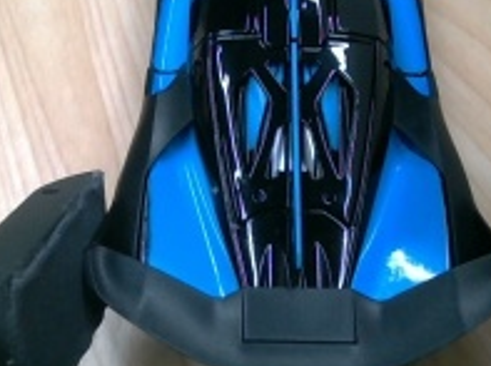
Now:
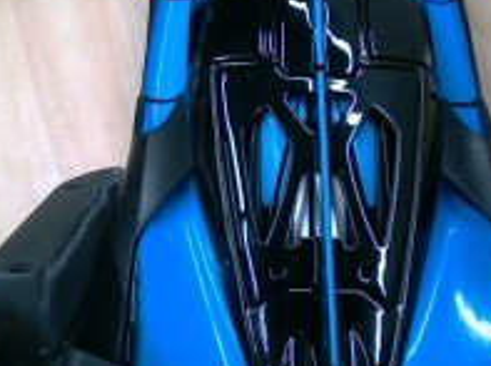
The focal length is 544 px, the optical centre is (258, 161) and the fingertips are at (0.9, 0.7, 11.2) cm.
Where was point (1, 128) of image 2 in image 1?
out of view
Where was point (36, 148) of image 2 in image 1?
[5, 114]
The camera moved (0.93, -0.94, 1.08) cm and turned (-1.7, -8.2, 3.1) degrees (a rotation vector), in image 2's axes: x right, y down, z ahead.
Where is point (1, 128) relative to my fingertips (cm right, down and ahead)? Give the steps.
Match in image 1: out of view, so can't triangulate
Depth: about 14.3 cm
Right of the camera = (x - centre x) * depth / focal length = (1 - 258) * 14.3 / 544 = -6.8 cm
Down from the camera = (y - centre y) * depth / focal length = (128 - 161) * 14.3 / 544 = -0.9 cm
From the fingertips = (right, down, depth) - fingertips = (-6.8, -0.9, 14.3) - (0.9, 0.7, 11.2) = (-7.7, -1.6, 3.1) cm
Would closing now pinch that exact spot? no
